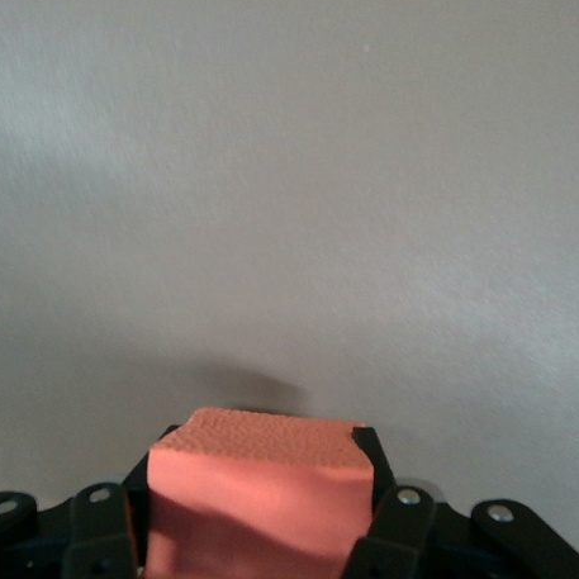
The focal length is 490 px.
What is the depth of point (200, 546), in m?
0.12
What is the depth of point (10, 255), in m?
0.19
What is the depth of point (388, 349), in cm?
20.8
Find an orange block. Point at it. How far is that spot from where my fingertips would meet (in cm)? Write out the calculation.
Where the fingertips would meet: pixel (270, 466), depth ≈ 16.4 cm
Orange block: pixel (262, 496), depth ≈ 11.8 cm
Ahead = object depth - fingertip depth = 11.8 - 16.4 = -4.6 cm
Right of the fingertips ≈ 0.1 cm
Down from the fingertips ≈ -1.0 cm
Straight-line distance = √(ahead² + right² + down²) = √((-4.6)² + 0.1² + (-1.0)²) = 4.7 cm
